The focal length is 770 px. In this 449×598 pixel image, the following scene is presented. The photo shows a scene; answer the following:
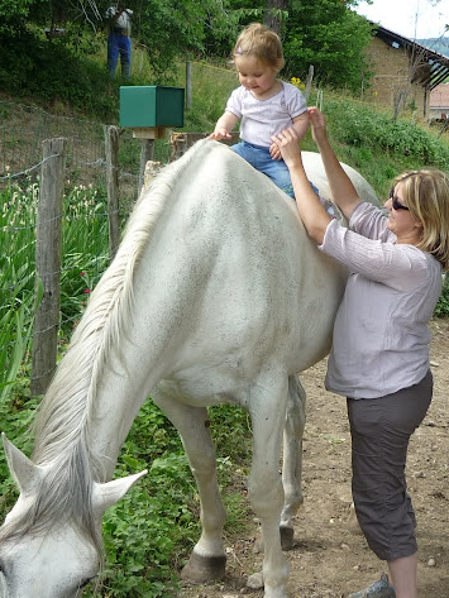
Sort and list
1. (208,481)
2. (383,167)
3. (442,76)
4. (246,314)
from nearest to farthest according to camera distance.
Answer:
(246,314) → (208,481) → (383,167) → (442,76)

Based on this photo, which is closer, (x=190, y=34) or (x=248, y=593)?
(x=248, y=593)

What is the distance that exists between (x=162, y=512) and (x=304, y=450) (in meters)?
1.43

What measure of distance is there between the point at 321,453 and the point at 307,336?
196 cm

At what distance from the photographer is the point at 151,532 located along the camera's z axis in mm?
3480

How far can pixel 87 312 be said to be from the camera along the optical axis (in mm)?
2382

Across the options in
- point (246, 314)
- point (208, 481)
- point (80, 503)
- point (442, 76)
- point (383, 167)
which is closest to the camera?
point (80, 503)

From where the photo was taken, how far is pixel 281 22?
1910 centimetres

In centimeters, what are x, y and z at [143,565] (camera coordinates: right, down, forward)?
(-35, 115, 329)

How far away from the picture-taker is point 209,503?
3.33 metres

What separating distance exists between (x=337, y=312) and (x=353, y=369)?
13.8 inches

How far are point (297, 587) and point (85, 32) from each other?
13.4 m

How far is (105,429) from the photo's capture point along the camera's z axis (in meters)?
2.20

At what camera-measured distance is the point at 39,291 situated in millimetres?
3997

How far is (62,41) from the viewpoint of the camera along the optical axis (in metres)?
14.8

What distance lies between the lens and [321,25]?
27.0 m

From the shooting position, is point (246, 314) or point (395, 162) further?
point (395, 162)

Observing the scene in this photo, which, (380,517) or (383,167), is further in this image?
(383,167)

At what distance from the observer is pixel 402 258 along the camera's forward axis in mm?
2706

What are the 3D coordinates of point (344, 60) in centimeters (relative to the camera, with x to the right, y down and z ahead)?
(432, -856, 2786)

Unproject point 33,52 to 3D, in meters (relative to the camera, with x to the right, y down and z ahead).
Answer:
(-3.49, -4.50, 14.32)

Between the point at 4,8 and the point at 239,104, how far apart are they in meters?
9.66

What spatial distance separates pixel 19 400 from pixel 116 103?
39.3 ft
